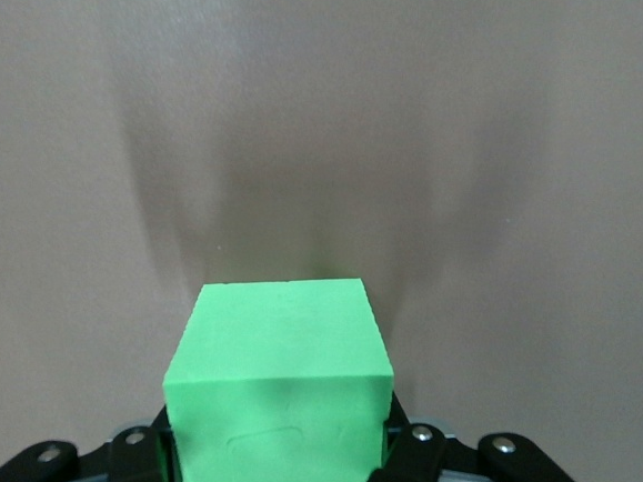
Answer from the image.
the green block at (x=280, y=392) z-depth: 10.8 centimeters
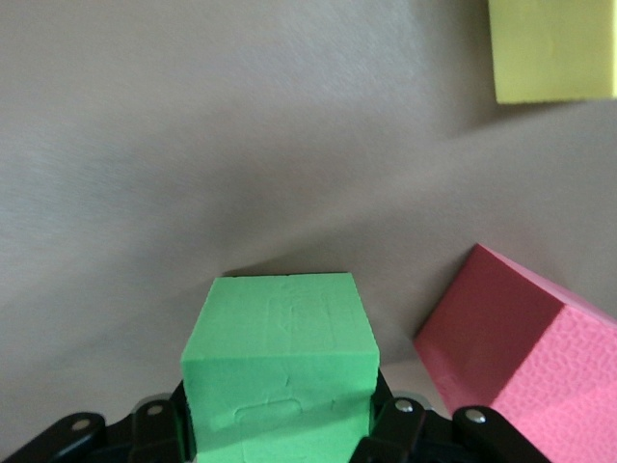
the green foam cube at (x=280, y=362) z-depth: 10.9 centimeters
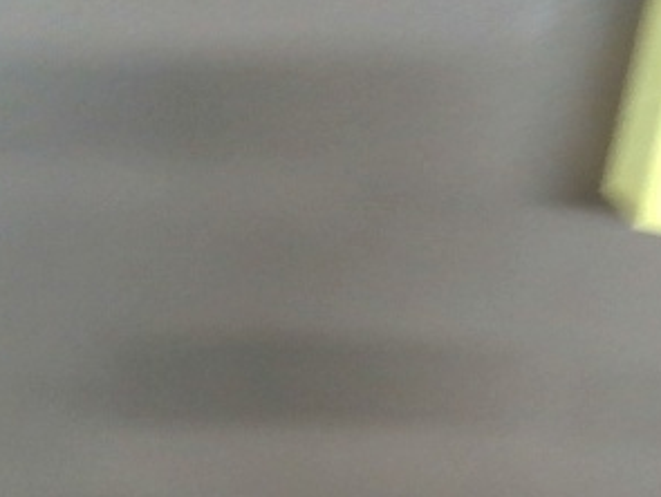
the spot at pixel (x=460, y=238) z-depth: 27.4 centimeters
